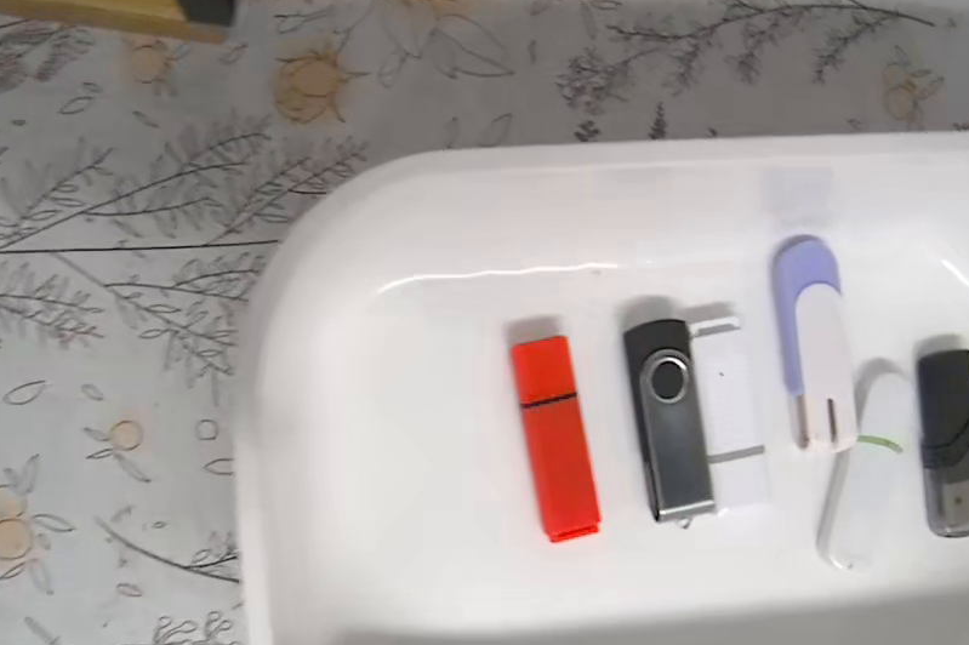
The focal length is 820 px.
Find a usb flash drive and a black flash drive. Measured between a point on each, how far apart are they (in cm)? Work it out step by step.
Usb flash drive: at (540, 359), depth ≈ 23.7 cm
Black flash drive: at (661, 370), depth ≈ 24.1 cm
Offset in the image plane ≈ 3.6 cm
Depth offset = 24.1 - 23.7 = 0.4 cm
Distance = √(offset in the image plane² + depth offset²) = √(3.6² + 0.4²) = 3.6 cm
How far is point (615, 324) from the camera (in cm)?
24.3
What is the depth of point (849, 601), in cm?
25.8
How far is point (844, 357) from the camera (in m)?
0.247
